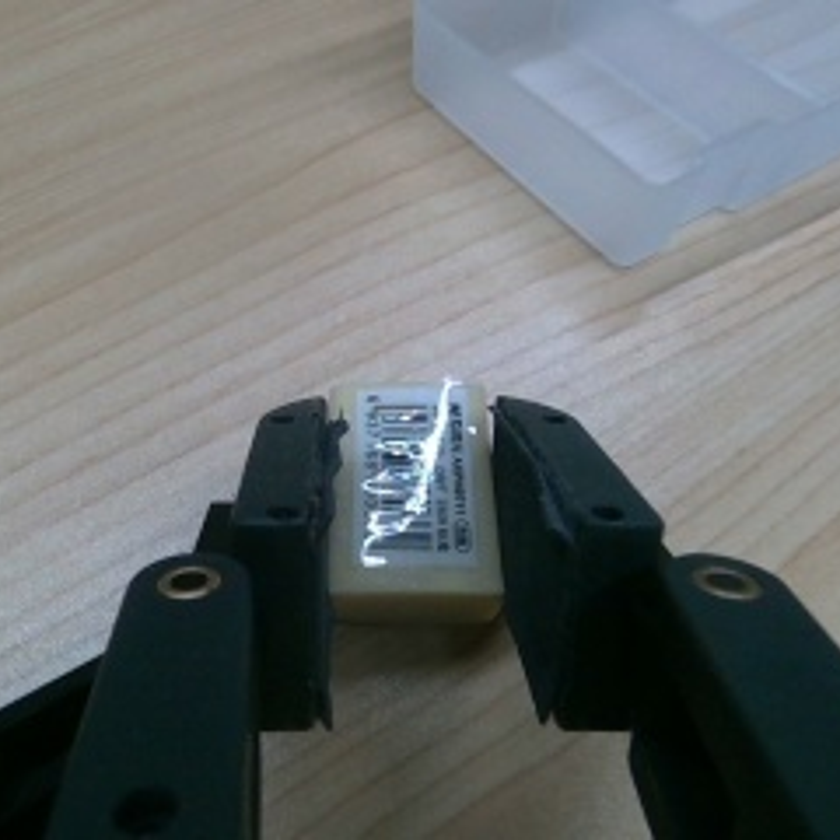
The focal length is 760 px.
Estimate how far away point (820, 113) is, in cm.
13.7
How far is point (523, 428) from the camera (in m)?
0.088
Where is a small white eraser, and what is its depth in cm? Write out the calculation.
Position in the image: (414, 544)
Opposite edges: (414, 386), (414, 621)
Size in the image = 621 - 386 = 235 px
Real size ~ 2.9 cm
Distance from the camera = focal length * real size / size in the image = 760 * 2.9 / 235 = 9.4 cm
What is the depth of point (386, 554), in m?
0.085
